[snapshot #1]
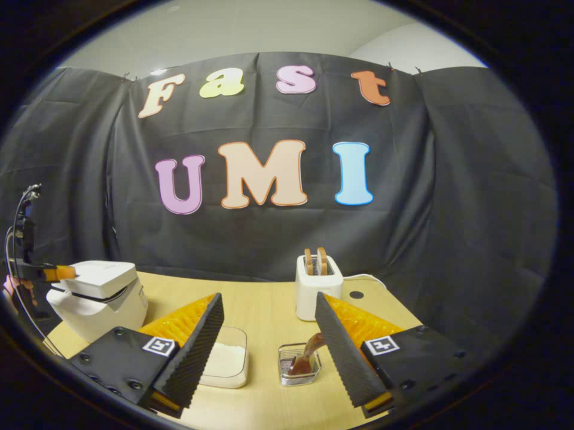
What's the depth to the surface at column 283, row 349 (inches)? 13.7 in.
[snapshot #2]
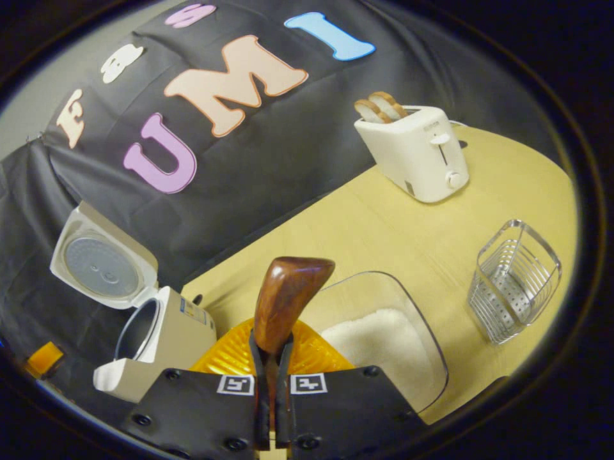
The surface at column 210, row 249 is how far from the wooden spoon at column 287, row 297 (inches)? 28.9 in.
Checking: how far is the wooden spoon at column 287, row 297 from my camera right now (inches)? 3.3 in.
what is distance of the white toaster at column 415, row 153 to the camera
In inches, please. 10.2 in.
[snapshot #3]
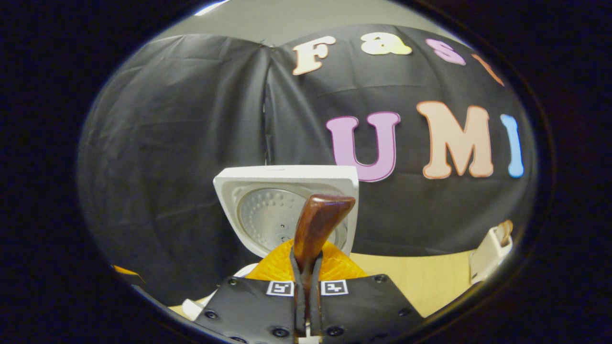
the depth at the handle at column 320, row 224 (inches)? 3.4 in.
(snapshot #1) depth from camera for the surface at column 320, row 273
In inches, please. 21.1 in.
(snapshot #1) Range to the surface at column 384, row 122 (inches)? 30.1 in.
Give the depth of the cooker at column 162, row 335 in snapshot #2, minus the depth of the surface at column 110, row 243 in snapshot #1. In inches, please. -18.4 in.
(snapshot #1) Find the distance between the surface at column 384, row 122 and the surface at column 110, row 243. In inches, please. 61.4 in.
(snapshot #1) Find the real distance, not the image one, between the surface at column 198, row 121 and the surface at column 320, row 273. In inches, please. 34.4 in.
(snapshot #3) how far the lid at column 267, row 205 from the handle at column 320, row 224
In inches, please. 5.4 in.
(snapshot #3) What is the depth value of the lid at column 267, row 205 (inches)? 8.2 in.
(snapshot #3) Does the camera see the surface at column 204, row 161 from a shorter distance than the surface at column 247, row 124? Yes.
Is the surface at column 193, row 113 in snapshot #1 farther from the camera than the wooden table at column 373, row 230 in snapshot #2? Yes.
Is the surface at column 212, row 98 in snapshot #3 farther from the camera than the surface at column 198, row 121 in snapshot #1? No.
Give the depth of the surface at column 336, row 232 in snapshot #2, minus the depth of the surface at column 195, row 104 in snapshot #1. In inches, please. -10.2 in.
